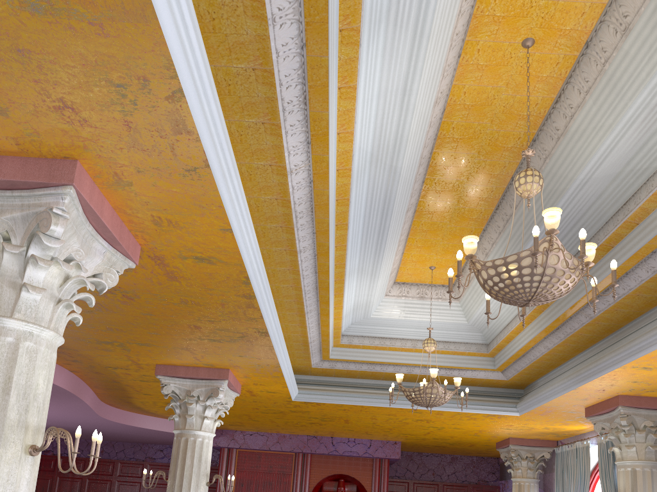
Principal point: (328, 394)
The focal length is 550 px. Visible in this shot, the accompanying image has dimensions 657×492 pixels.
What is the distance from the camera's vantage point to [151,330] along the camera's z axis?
617 cm

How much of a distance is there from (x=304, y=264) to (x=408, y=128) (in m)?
1.68

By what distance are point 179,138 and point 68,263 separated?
117 centimetres

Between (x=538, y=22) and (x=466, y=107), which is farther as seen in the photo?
(x=466, y=107)

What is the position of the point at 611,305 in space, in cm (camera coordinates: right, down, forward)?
(309, -96, 599)

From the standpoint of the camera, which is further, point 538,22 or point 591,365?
point 591,365

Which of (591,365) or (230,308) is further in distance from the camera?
(591,365)

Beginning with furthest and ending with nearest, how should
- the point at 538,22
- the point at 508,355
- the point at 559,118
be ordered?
the point at 508,355 → the point at 559,118 → the point at 538,22

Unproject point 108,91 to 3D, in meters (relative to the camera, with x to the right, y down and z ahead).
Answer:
(-1.02, -1.40, 2.54)

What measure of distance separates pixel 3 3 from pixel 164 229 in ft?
5.73

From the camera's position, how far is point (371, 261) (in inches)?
268

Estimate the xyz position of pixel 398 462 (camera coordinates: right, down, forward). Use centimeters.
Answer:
(211, 207, 1650)

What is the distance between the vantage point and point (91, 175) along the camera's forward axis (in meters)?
3.22

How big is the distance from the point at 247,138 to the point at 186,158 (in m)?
0.81

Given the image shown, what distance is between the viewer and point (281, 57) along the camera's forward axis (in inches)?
118

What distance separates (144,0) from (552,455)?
12.3m

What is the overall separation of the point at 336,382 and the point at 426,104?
6265 mm

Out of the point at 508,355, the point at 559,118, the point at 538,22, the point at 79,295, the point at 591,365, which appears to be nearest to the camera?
the point at 79,295

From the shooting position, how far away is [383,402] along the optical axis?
967 cm

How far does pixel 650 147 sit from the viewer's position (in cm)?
432

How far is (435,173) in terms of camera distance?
5.78 metres

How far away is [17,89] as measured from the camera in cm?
257

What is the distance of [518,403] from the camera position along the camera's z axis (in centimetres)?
955
